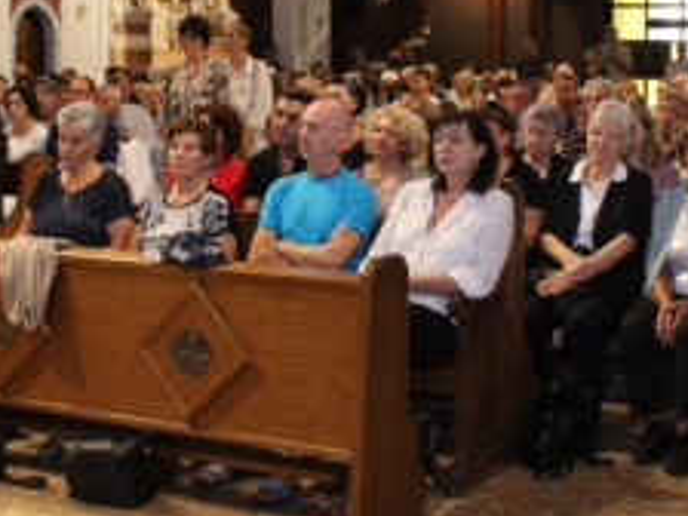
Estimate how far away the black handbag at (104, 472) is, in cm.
505.5
